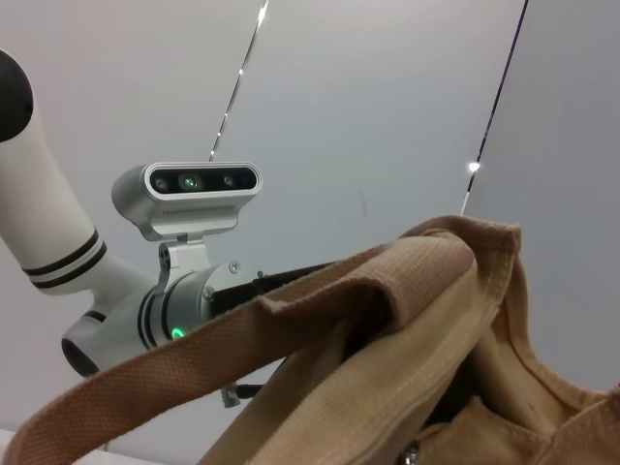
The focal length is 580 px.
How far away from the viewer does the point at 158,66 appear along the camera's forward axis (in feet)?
2.491

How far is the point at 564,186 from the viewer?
0.758 metres

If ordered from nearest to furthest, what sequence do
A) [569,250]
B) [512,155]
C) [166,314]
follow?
[166,314] → [569,250] → [512,155]

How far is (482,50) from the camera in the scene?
0.925 metres

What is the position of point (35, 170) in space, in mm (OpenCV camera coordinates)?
(-177, -40, 372)

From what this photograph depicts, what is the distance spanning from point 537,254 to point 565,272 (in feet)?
0.191

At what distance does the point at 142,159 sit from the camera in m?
0.757

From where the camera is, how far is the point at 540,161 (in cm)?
81.2

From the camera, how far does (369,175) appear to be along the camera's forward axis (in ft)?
2.852

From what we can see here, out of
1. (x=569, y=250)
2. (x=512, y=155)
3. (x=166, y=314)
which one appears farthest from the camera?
(x=512, y=155)

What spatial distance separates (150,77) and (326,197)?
28.6 cm

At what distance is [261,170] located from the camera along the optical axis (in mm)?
812

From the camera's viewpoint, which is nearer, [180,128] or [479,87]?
[180,128]

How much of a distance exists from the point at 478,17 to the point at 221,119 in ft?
1.441

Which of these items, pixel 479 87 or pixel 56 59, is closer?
pixel 56 59

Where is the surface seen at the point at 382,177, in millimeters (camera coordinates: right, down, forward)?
(98, -84, 876)

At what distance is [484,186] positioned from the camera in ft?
2.972

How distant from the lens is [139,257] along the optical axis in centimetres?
76.2

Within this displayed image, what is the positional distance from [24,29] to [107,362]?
0.496 metres

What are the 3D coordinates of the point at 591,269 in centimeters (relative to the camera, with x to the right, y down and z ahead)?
(31.4, 4.1, 67.8)

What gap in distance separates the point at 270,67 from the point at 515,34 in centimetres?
41.2

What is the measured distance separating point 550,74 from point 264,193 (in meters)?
0.444
